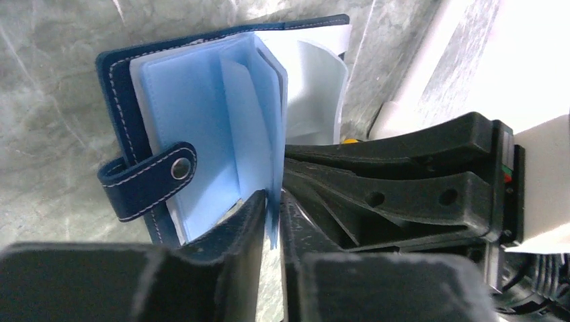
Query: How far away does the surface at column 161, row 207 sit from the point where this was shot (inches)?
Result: around 5.1 inches
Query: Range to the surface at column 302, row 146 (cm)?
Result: around 17.6 centimeters
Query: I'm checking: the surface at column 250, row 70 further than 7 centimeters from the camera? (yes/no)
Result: yes
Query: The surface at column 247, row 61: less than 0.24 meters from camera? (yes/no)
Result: yes
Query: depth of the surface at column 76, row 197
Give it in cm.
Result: around 12.4 centimeters
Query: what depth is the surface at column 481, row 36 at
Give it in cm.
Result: around 47.1 centimeters
